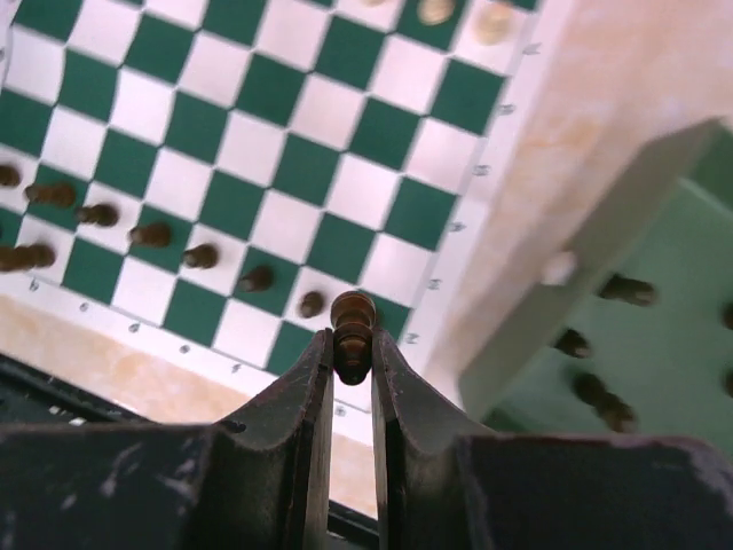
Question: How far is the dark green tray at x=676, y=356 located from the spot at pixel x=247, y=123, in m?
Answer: They're about 0.298 m apart.

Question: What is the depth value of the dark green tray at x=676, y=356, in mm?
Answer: I'd say 271 mm.

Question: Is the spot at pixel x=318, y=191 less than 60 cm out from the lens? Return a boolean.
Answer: True

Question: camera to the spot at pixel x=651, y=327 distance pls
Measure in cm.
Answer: 27.0 cm from the camera.

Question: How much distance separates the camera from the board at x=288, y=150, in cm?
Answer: I'd estimate 27.5 cm.

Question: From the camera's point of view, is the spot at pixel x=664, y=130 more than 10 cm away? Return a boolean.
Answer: True

